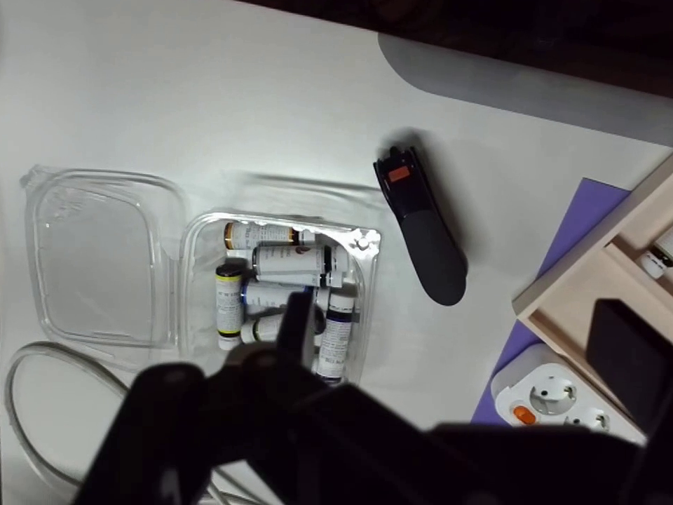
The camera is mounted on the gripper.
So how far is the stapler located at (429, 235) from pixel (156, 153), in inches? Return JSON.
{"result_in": 9.6}
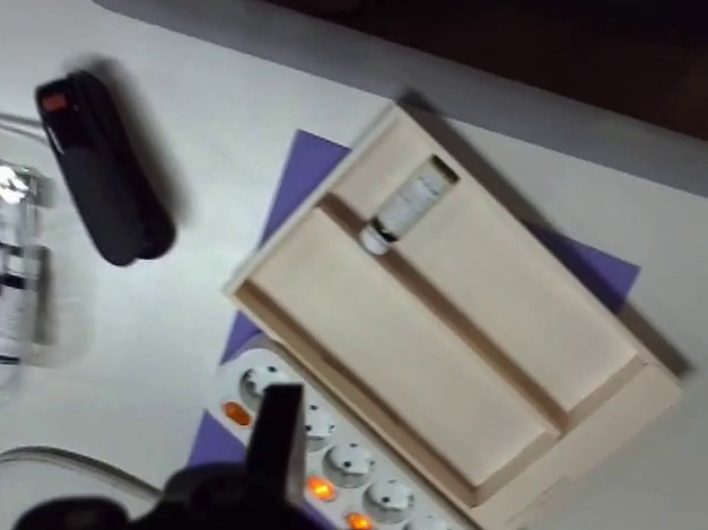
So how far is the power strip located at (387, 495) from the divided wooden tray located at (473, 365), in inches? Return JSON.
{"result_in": 5.0}
